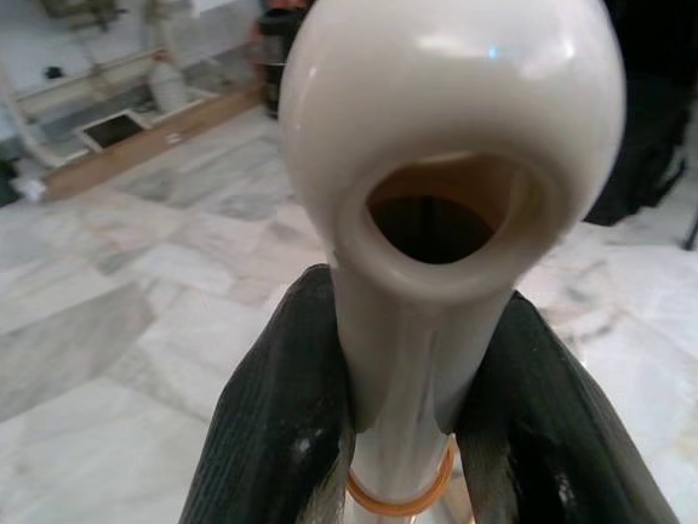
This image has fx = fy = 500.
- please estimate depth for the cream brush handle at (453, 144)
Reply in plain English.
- The distance from the camera to the cream brush handle at (453, 144) is 7.3 centimeters.
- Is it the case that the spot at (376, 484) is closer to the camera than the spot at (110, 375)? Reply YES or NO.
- YES
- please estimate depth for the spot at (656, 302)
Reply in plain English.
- Seen from the camera, the spot at (656, 302) lies at a depth of 103.2 centimeters.
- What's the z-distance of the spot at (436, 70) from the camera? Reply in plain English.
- The z-distance from the camera to the spot at (436, 70) is 6.6 centimeters.
